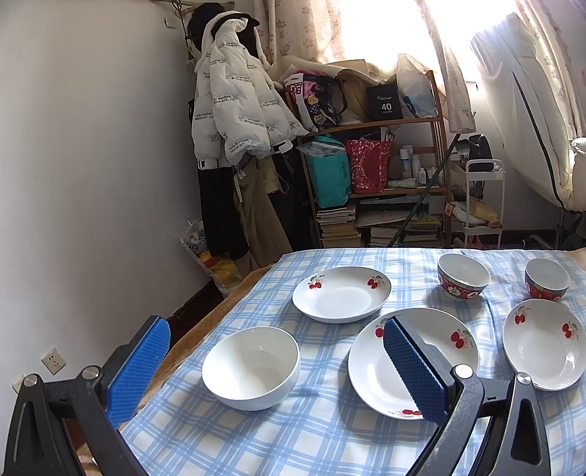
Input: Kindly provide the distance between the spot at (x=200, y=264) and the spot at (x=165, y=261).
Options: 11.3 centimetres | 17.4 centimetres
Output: 17.4 centimetres
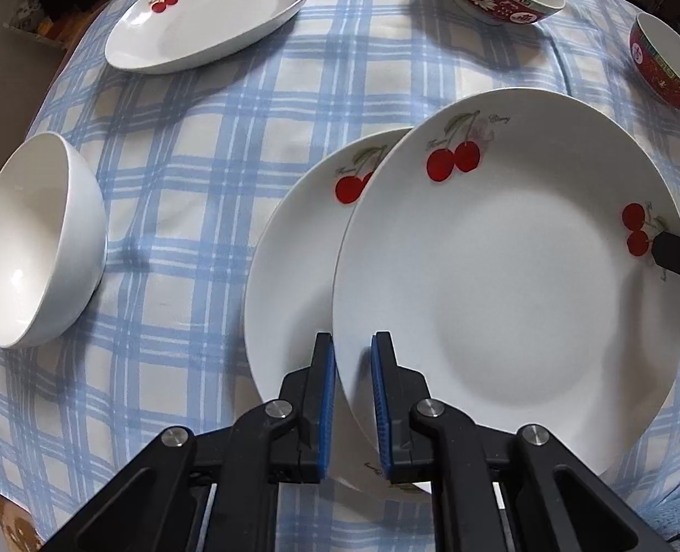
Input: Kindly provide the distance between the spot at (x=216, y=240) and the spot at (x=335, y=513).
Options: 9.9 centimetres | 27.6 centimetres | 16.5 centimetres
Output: 16.5 centimetres
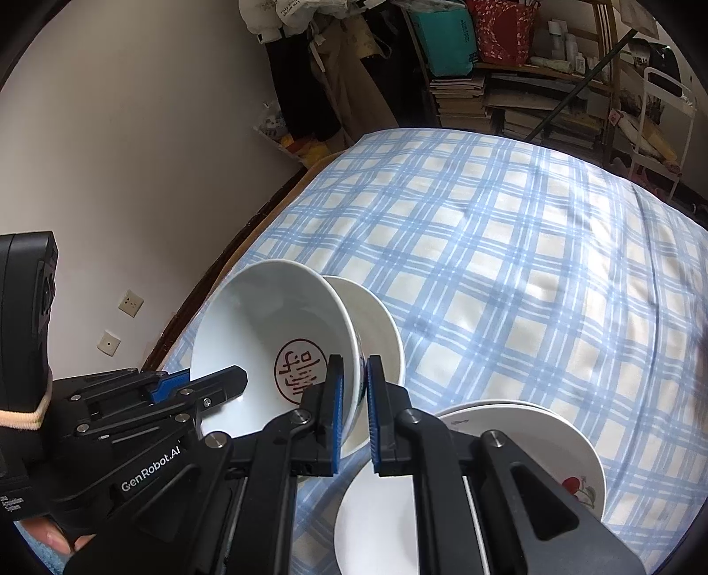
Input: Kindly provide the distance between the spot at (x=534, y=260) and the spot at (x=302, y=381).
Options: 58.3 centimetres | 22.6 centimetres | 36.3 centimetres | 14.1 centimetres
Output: 22.6 centimetres
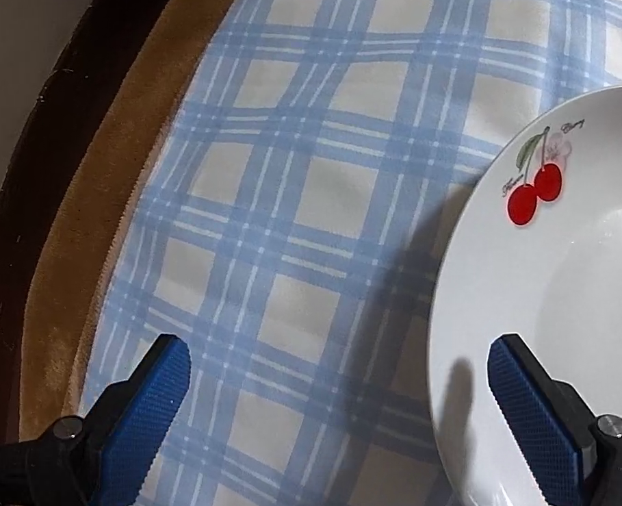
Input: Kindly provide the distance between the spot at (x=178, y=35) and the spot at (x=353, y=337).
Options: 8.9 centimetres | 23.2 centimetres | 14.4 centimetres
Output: 23.2 centimetres
